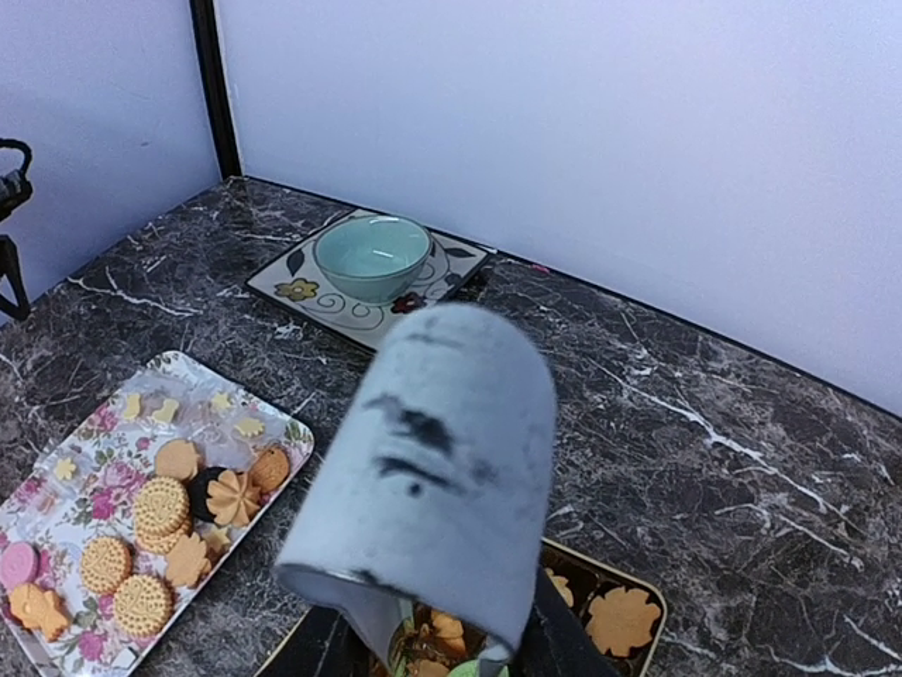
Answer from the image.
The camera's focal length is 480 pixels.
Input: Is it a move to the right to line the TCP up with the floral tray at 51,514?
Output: No
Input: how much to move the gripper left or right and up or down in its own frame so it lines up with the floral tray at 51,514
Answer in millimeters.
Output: Move the gripper 336 mm to the left and 180 mm down.
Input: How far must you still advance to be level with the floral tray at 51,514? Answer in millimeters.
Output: 148 mm more.
